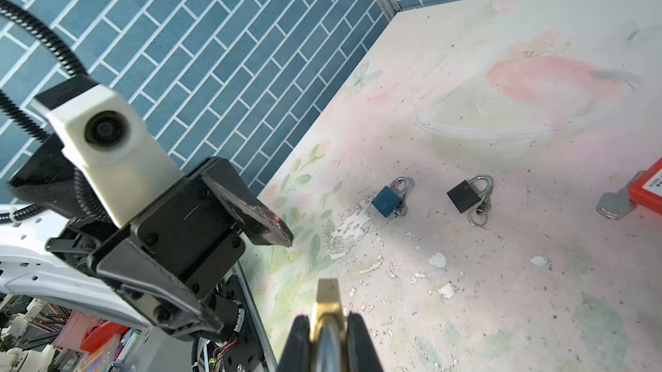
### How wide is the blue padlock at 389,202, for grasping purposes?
56 mm

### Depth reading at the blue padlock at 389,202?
439 mm

